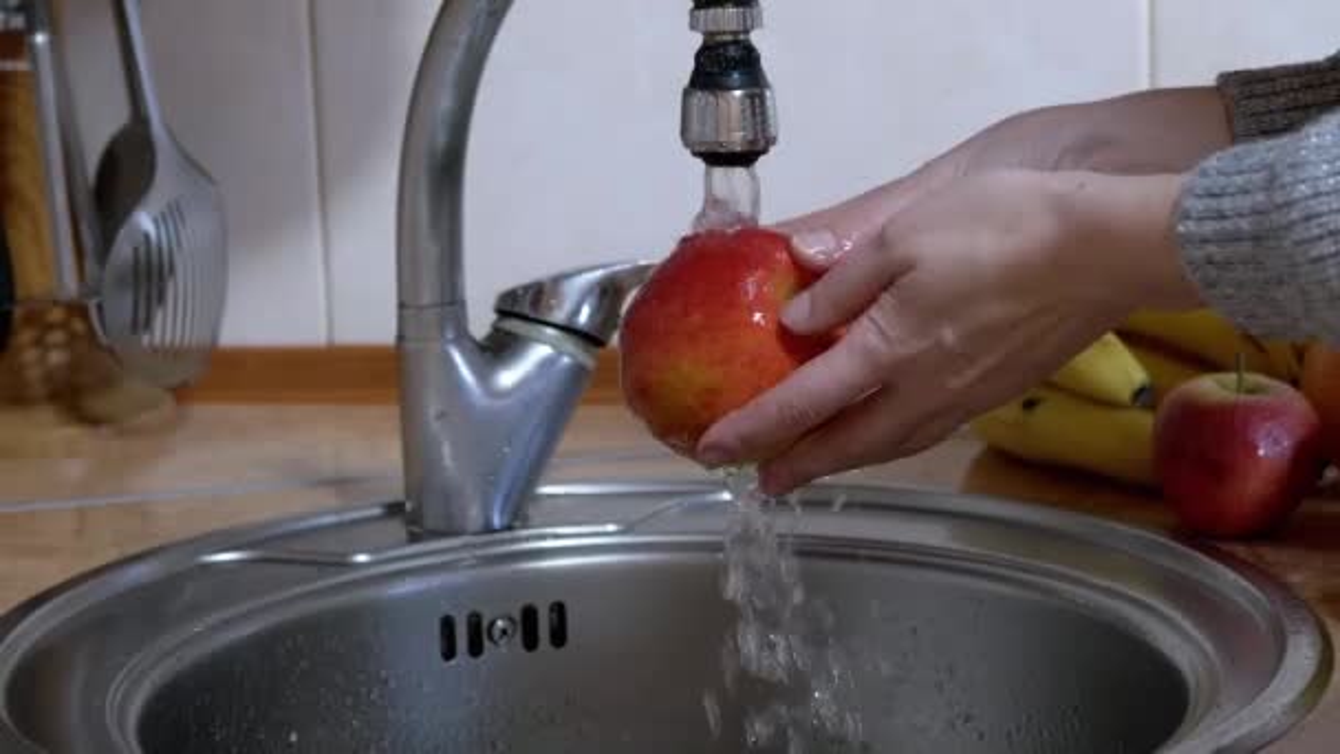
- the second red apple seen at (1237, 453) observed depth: 1.26 m
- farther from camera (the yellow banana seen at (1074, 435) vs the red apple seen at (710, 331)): the yellow banana
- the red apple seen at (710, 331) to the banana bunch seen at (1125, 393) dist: 0.30 m
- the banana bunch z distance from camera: 1.36 m
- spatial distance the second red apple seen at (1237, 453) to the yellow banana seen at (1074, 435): 0.12 m
